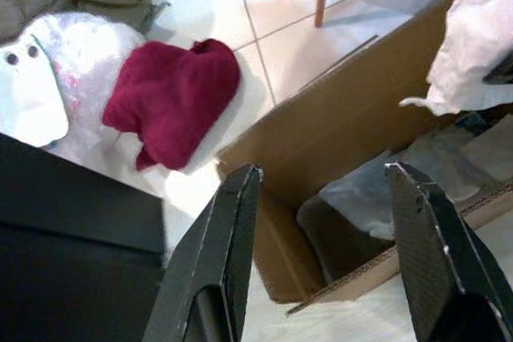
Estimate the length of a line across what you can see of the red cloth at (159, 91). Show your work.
Physical size ≈ 23.7 cm
Opposite edges: (122, 66), (210, 127)
Apparent size = sqrt((210 - 122)^2 + (127 - 66)^2) = 107 px
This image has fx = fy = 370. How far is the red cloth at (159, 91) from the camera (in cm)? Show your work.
Distance = focal length * physical size / apparent size = 370 * 23.7 / 107 = 82.0 cm
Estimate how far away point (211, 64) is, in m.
0.886
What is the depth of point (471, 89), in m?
0.291
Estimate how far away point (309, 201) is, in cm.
60.9
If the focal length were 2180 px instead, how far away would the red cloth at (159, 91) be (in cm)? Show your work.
Distance = focal length * physical size / apparent size = 2180 * 23.7 / 107 = 482.9 cm
